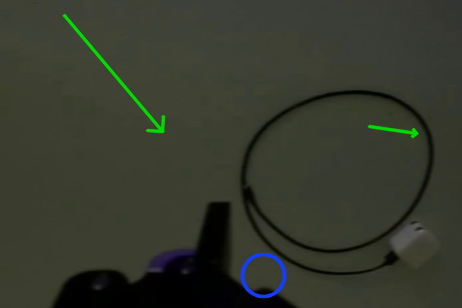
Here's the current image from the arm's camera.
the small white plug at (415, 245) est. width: 5.0 centimeters.
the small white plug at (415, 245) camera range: 57.9 centimeters.
